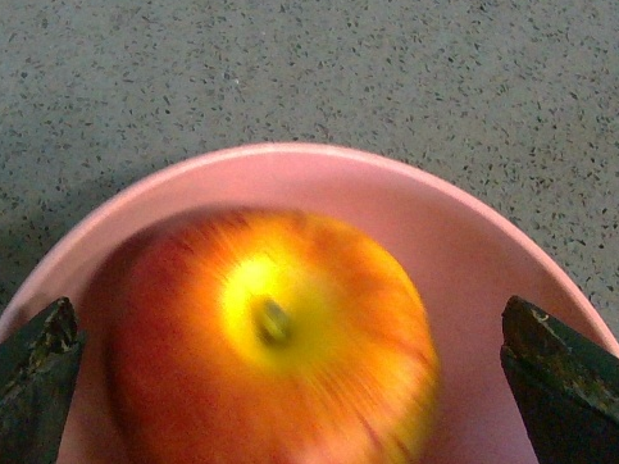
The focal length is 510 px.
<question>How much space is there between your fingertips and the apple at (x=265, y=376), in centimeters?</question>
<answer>1.5 cm</answer>
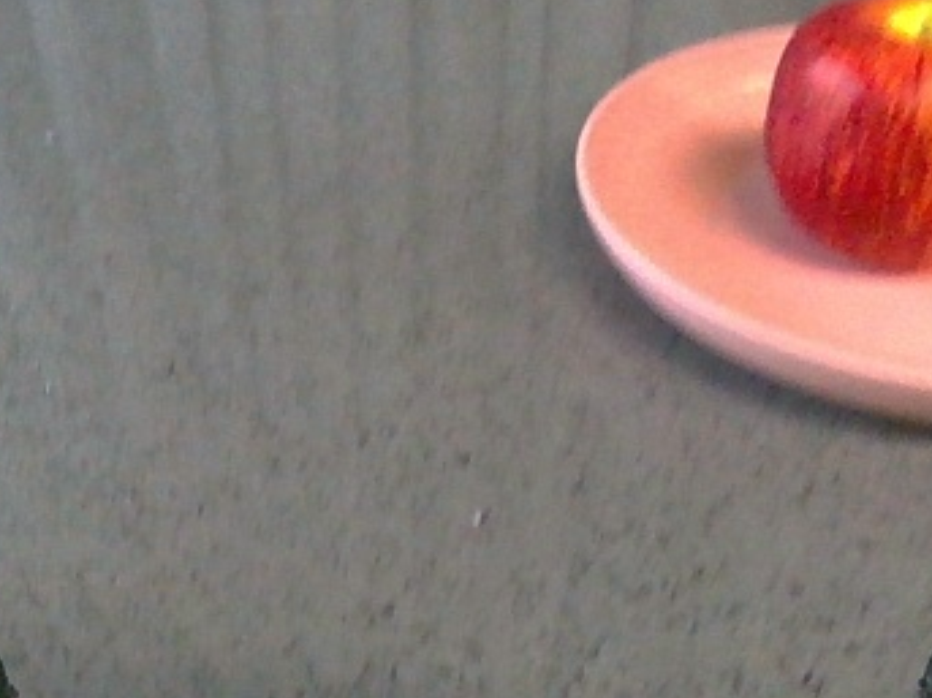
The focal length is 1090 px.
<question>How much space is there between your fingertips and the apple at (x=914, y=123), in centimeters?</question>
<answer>22.7 cm</answer>
